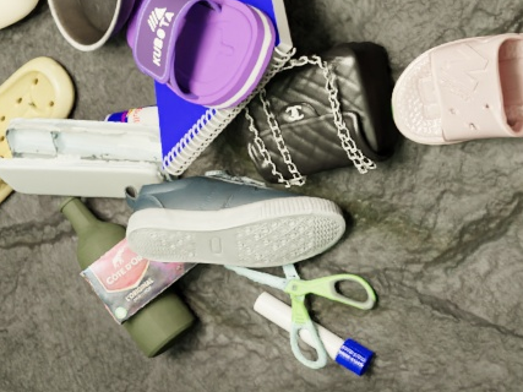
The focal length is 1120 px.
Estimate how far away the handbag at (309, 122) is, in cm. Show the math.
Edges: (241, 114), (391, 114)
Real span across the view ≈ 14.6 cm
Span in pixels = 391 − 241 = 150 px
Depth = focal length × real span / span in pixels = 1120 × 14.6 / 150 = 109.0 cm
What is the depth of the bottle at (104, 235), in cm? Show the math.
Edges: (64, 199), (175, 341)
Real span across the view ≈ 20.7 cm
Span in pixels = √((175 − 64)² + (341 − 199)²) = 180 px
Depth = focal length × real span / span in pixels = 1120 × 20.7 / 180 = 128.8 cm
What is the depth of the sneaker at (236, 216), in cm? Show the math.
Edges: (131, 213), (346, 230)
Real span across the view ≈ 22.6 cm
Span in pixels = √((346 − 131)² + (230 − 213)²) = 216 px
Depth = focal length × real span / span in pixels = 1120 × 22.6 / 216 = 117.2 cm
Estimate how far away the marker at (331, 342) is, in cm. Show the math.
Edges: (253, 304), (368, 367)
Real span across the view ≈ 13.9 cm
Span in pixels = √((368 − 253)² + (367 − 304)²) = 131 px
Depth = focal length × real span / span in pixels = 1120 × 13.9 / 131 = 118.8 cm
